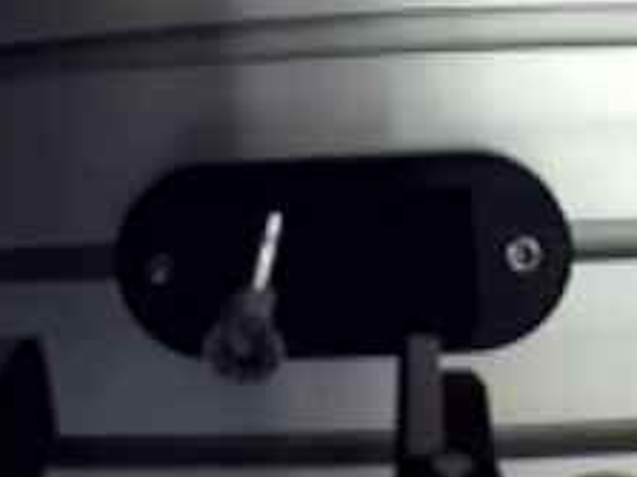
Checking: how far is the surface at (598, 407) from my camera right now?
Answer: Roughly 257 millimeters.
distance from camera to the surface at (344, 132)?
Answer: Roughly 250 millimeters.
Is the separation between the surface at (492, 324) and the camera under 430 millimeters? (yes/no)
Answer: Yes.
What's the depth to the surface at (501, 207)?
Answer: Roughly 240 millimeters.
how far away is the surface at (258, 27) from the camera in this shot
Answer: Roughly 250 millimeters.
